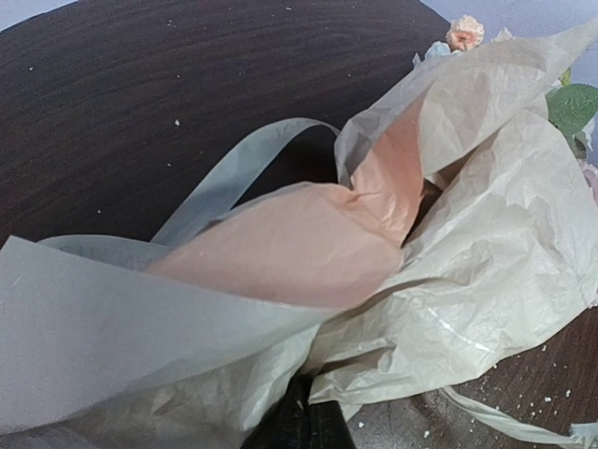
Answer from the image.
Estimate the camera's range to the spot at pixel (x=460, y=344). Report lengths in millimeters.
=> 95mm.
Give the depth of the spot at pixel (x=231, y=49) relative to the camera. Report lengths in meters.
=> 0.240m.
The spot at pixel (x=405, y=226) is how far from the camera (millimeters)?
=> 94mm.
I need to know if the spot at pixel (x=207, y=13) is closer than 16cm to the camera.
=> Nope.
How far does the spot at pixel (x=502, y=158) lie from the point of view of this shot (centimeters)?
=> 9.7cm.
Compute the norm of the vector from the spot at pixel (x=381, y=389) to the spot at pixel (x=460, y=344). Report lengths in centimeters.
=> 3.2cm.
